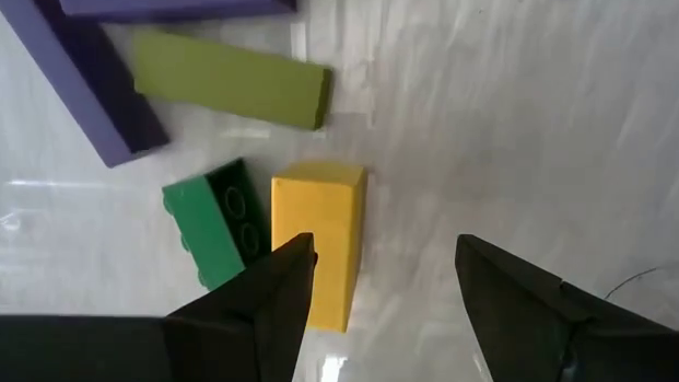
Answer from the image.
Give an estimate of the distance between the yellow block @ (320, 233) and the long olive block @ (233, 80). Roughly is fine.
64 mm
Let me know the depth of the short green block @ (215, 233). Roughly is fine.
132 mm
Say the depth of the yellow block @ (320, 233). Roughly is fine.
125 mm
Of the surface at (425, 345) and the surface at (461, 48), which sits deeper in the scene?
the surface at (425, 345)
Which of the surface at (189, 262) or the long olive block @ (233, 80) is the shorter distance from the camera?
the long olive block @ (233, 80)
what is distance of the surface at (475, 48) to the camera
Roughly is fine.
128 mm
